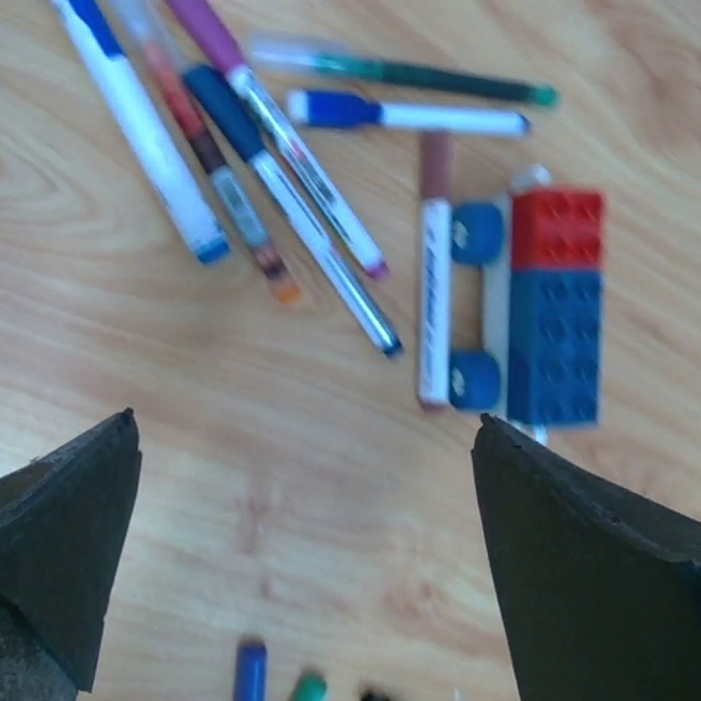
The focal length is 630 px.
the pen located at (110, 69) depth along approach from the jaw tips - 0.14 meters
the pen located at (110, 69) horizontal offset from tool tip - Left by 0.07 meters
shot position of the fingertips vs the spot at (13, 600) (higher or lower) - Higher
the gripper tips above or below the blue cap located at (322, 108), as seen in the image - Below
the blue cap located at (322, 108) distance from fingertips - 0.16 meters
